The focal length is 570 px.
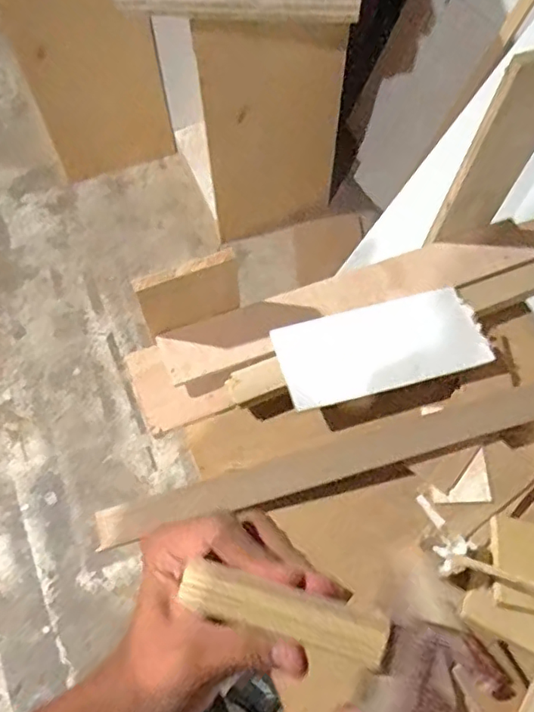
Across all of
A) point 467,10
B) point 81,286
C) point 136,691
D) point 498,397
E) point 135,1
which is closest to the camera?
point 136,691

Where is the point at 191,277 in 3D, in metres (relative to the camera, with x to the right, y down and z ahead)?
(-0.092, -0.096, 0.704)

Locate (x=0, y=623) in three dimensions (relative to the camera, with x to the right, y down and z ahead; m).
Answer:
(-0.645, 0.649, 1.400)

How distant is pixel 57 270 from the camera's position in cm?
181.1

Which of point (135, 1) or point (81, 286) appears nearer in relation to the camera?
point (135, 1)

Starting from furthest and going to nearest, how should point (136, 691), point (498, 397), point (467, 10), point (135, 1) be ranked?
point (467, 10)
point (135, 1)
point (498, 397)
point (136, 691)

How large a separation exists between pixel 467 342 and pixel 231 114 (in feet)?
3.001

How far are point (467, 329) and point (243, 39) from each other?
85.2 centimetres

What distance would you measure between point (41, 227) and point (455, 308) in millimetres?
1500

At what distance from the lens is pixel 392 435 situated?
760 mm

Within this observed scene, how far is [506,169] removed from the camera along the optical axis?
0.771 metres

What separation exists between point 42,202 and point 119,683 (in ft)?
6.140

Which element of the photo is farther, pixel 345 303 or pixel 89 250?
pixel 89 250

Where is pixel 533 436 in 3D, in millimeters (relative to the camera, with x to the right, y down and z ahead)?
(349, 105, 750)

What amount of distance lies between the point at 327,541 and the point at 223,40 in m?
1.062

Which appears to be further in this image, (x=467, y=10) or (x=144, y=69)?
(x=144, y=69)

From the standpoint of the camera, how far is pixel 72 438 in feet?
5.234

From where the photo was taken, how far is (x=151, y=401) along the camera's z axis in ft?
2.489

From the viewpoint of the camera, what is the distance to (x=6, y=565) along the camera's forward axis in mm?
1451

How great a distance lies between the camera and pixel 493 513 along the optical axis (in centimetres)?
70.7

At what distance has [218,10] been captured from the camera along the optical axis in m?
1.148

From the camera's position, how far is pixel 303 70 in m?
1.342

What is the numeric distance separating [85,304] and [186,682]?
1612 millimetres
